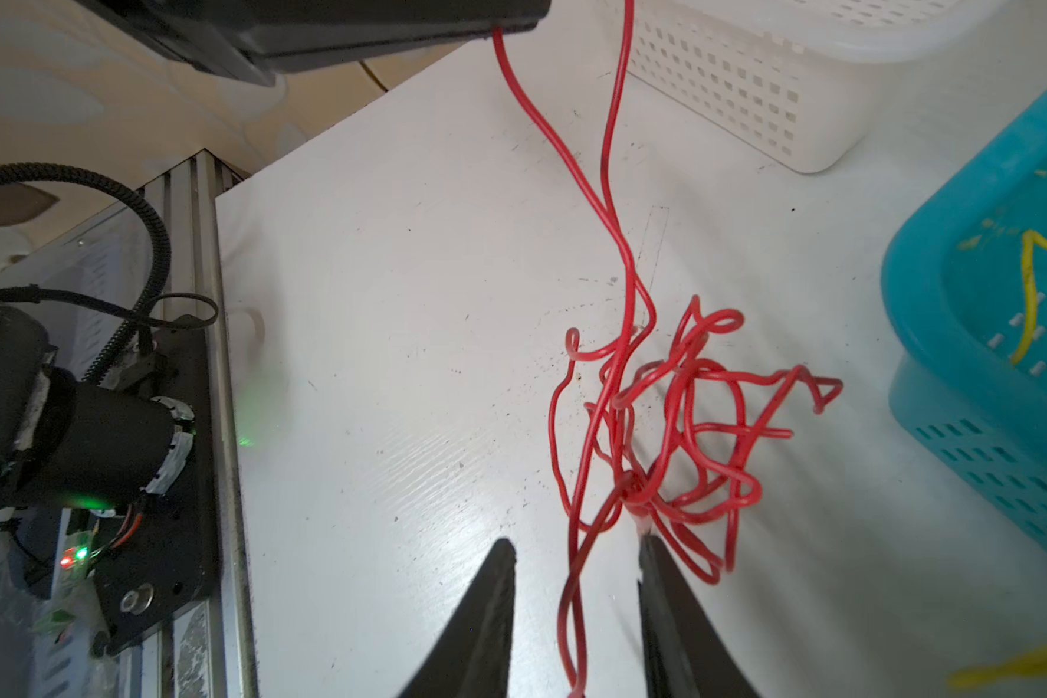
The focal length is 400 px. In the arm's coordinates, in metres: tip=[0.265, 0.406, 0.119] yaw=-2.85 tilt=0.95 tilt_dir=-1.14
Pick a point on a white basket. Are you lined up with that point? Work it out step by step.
White basket: at (792, 69)
Spot straight below the gripper: (615, 552)
Gap right in the image ~ 0.100 m
Gap up in the image ~ 0.186 m
Image right, in the arm's axes = (cos(yaw), sin(yaw)) = (cos(-2.85), sin(-2.85)) = (-0.958, -0.287)
Image up, in the arm's axes = (-sin(yaw), cos(yaw)) = (0.287, -0.958)
Move = gap right * image right + gap up * image up = 0.100 * (-0.958, -0.287) + 0.186 * (0.287, -0.958) = (-0.042, -0.207) m
Goal = tip + move = (0.265, 0.406) + (-0.042, -0.207) = (0.223, 0.199) m
Length of the move = sqrt((-0.042)**2 + (-0.207)**2) = 0.211 m
Lined up (within 0.02 m)? 0.211 >= 0.02, so no
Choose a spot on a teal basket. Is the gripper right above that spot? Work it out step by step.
Teal basket: at (1031, 438)
Spot straight below the gripper: (615, 552)
Gap right in the image ~ 0.106 m
Gap up in the image ~ 0.022 m
Image right, in the arm's axes = (cos(yaw), sin(yaw)) = (cos(-2.85), sin(-2.85)) = (-0.958, -0.287)
Image up, in the arm's axes = (-sin(yaw), cos(yaw)) = (0.287, -0.958)
Move = gap right * image right + gap up * image up = 0.106 * (-0.958, -0.287) + 0.022 * (0.287, -0.958) = (-0.095, -0.051) m
Goal = tip + move = (0.265, 0.406) + (-0.095, -0.051) = (0.170, 0.355) m
Length of the move = sqrt((-0.095)**2 + (-0.051)**2) = 0.108 m
Lined up (within 0.02 m)? 0.108 >= 0.02, so no
